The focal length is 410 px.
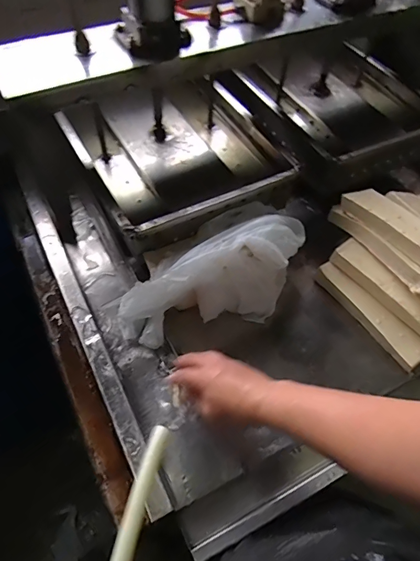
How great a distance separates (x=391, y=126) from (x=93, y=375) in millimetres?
778

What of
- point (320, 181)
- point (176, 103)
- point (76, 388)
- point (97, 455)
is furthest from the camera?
point (176, 103)

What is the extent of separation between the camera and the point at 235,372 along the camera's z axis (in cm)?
55.6

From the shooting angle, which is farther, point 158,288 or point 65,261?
point 65,261

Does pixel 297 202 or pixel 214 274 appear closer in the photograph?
pixel 214 274

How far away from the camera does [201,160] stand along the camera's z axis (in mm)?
790

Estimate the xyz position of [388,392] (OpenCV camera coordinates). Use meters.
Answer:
(0.294, 0.184, 0.682)

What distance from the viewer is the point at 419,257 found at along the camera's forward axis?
66.2 cm

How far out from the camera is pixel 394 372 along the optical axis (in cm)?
70.0

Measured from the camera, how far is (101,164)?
0.852 m

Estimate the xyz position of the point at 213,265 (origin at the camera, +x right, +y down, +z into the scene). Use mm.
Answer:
(6, -24, 665)

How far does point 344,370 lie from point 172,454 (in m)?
0.307

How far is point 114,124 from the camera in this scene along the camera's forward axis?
87.7 cm

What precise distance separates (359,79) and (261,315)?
704 mm

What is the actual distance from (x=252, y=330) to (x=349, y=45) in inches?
30.27

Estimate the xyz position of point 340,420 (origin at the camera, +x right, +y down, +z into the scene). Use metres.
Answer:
(0.133, 0.143, 0.423)

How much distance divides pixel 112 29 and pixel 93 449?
0.675 metres

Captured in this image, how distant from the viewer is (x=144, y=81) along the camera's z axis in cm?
66.5

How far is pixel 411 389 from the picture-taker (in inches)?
27.27

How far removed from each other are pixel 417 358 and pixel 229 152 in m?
0.520

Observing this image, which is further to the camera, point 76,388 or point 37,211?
point 37,211

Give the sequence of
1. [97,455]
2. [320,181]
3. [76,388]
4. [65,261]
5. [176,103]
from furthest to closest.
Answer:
[176,103], [320,181], [65,261], [76,388], [97,455]

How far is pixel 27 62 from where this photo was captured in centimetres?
65.2
